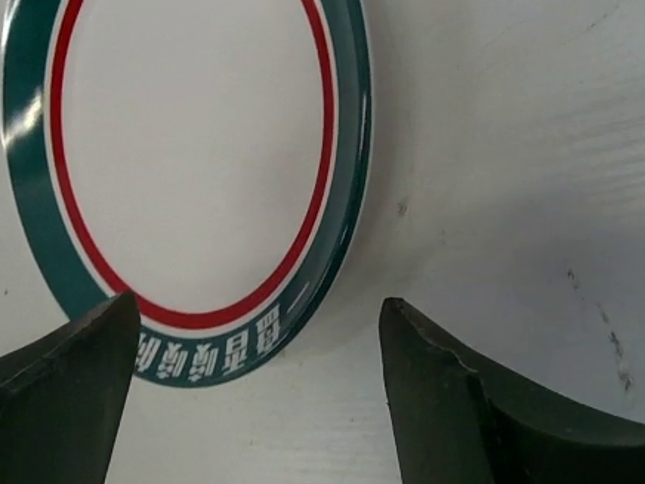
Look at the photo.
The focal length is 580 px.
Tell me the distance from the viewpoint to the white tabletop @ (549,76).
Roughly 14.8 cm from the viewpoint.

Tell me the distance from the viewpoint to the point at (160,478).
Roughly 26.4 cm from the viewpoint.

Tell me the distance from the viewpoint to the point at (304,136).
Roughly 18.4 cm from the viewpoint.

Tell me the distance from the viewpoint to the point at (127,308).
Roughly 13.8 cm from the viewpoint.

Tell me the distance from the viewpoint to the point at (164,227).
Roughly 23.2 cm from the viewpoint.

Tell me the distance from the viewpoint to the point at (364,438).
Roughly 19.5 cm from the viewpoint.

